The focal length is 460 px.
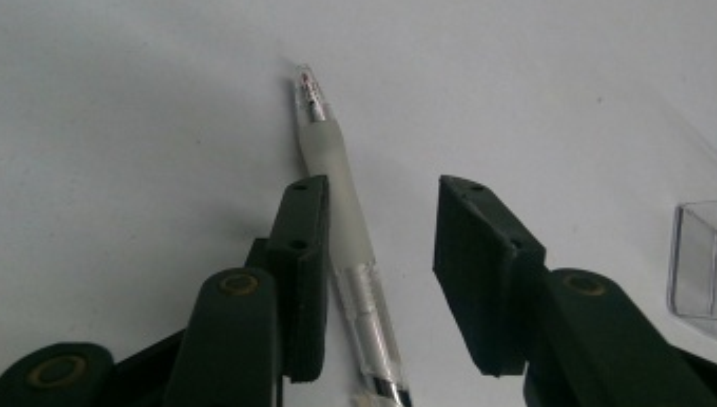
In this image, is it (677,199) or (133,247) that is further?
(677,199)

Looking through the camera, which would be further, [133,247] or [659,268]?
[659,268]

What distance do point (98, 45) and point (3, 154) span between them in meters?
0.03

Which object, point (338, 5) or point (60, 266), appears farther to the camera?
point (338, 5)

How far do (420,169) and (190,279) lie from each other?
7.8 centimetres

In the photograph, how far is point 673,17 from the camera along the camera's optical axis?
257 mm

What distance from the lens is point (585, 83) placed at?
20.4cm

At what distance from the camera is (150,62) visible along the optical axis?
108mm

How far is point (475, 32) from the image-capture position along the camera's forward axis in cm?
16.9

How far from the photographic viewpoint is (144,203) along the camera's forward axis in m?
0.10

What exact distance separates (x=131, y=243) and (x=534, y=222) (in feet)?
0.46

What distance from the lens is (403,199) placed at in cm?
14.4

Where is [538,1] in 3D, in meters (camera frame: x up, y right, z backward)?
(0.084, 0.075, -0.191)

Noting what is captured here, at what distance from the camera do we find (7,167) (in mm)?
91

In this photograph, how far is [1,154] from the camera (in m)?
0.09

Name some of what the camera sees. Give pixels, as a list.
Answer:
- clear pen (359, 264)

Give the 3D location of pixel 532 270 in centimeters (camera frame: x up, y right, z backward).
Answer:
(-1.1, 2.9, -7.7)

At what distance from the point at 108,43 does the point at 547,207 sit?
15.8cm
